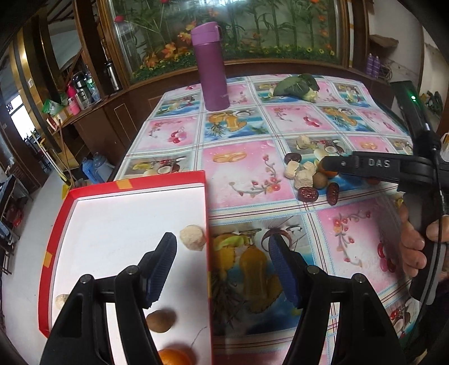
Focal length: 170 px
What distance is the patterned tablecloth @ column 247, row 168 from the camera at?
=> 25.6 cm
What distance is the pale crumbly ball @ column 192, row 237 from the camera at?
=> 17.5 cm
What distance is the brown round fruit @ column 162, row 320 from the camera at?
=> 11.5 cm
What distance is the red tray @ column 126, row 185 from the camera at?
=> 22.8 cm
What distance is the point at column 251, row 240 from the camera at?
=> 18.4 cm
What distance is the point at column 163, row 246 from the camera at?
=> 9.8 cm
